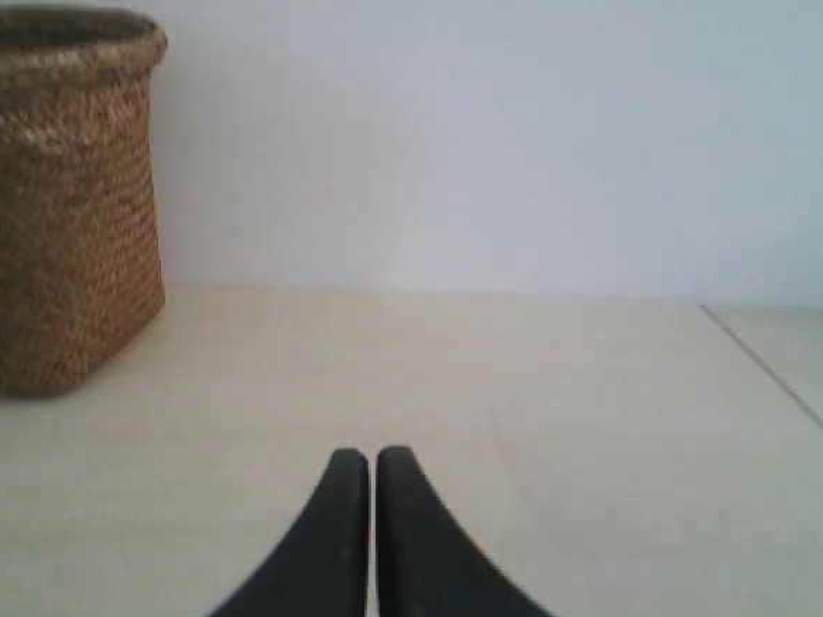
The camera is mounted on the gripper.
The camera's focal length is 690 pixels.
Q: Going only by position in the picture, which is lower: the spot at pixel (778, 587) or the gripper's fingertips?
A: the spot at pixel (778, 587)
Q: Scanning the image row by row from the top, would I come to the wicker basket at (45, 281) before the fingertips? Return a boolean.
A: true
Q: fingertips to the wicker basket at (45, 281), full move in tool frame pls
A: 0.217 meters to the left, 0.073 meters down, 0.346 meters forward
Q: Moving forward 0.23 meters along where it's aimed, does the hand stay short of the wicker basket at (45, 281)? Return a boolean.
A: true
